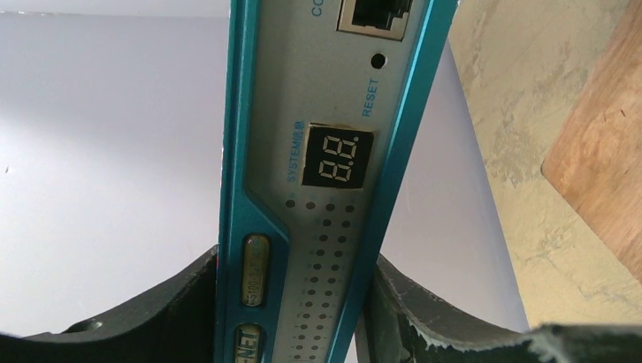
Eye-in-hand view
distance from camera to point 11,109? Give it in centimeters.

55.3

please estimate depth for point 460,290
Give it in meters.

0.509

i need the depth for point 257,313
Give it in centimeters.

10.6

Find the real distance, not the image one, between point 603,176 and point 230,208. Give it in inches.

15.2

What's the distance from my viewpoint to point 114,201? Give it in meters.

0.507

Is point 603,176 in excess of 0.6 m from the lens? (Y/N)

N

